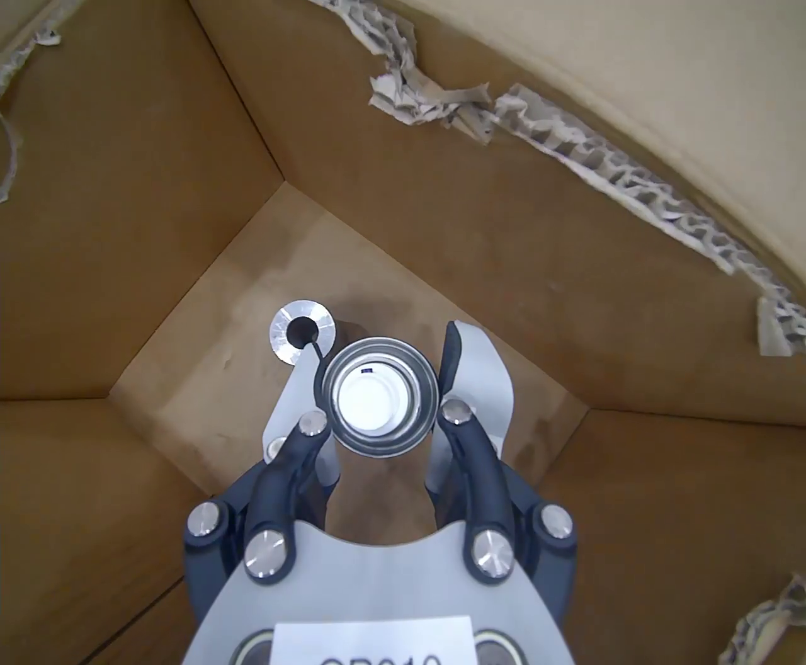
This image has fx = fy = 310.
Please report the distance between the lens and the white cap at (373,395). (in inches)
4.0 inches.
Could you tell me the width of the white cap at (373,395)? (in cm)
2.3 centimeters.
